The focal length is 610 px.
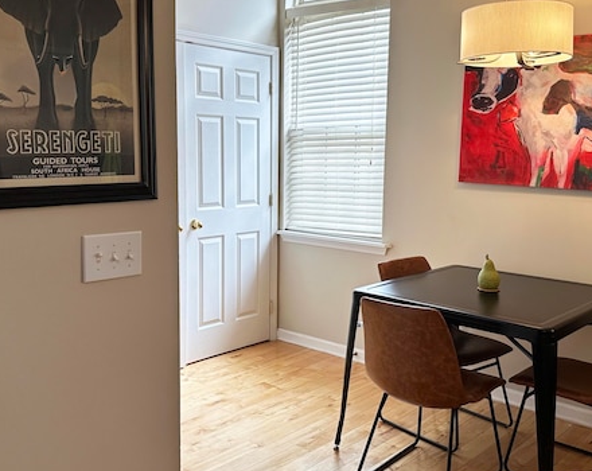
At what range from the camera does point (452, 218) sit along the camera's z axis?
349cm

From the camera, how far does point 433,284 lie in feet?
9.62

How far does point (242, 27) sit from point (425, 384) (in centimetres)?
268

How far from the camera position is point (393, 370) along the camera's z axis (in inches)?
97.4

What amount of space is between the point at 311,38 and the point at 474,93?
1.34 m

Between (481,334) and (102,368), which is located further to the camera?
(481,334)

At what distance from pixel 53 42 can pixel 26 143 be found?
0.25m

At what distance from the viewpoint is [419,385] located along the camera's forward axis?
241 cm

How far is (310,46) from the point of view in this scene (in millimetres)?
4134

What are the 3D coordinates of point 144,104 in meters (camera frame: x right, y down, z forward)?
(-0.40, -0.35, 1.68)

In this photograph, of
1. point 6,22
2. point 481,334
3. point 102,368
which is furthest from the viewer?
point 481,334

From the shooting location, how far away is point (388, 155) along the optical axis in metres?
3.75

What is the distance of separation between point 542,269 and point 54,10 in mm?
2608

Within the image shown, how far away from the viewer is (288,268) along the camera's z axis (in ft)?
14.6

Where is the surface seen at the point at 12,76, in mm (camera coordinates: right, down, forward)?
(-648, -368, 1457)

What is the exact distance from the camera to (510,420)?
10.2 ft

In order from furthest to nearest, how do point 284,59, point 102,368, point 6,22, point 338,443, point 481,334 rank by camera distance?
point 284,59 → point 481,334 → point 338,443 → point 102,368 → point 6,22

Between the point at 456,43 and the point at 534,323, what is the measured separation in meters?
1.76

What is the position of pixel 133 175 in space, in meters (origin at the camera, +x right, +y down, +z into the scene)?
(-0.43, -0.16, 1.69)

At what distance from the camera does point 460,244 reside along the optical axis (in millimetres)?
3472

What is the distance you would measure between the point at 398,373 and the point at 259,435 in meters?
0.97

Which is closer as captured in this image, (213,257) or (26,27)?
(26,27)

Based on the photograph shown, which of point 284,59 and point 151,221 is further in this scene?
point 284,59
